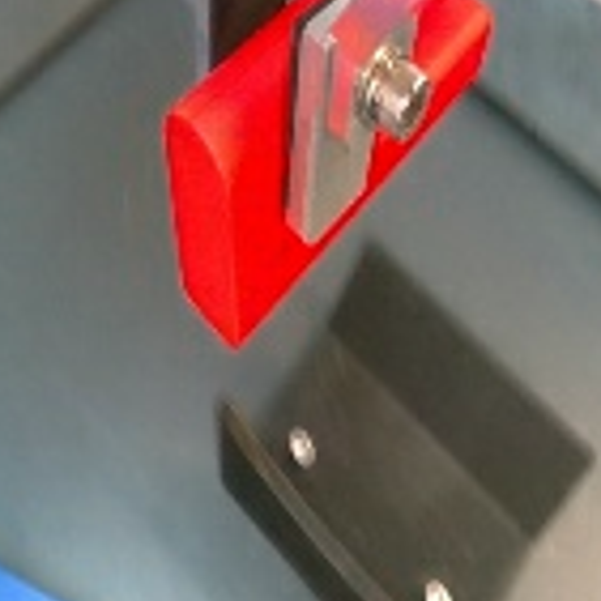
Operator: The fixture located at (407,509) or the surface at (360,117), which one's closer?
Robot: the surface at (360,117)
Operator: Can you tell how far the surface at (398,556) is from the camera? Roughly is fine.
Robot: approx. 12 inches
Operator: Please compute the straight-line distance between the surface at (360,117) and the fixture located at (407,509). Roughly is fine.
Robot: approx. 8 inches
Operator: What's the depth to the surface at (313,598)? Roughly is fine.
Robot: approx. 12 inches
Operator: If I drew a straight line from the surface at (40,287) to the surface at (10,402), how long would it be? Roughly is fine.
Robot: approx. 2 inches
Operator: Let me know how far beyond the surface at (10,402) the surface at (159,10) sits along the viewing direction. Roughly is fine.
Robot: approx. 4 inches
